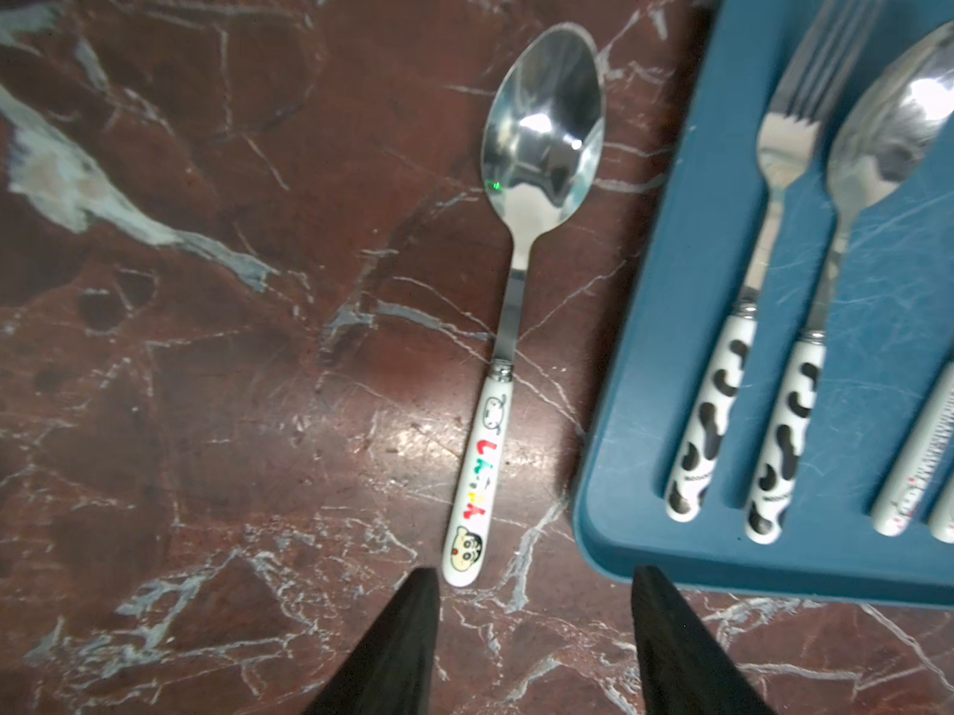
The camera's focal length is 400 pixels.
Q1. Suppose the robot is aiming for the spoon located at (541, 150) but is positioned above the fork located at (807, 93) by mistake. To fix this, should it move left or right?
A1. left

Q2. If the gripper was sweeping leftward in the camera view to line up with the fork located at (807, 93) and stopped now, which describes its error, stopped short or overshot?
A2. overshot

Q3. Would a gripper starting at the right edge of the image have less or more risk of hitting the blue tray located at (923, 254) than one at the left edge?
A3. more

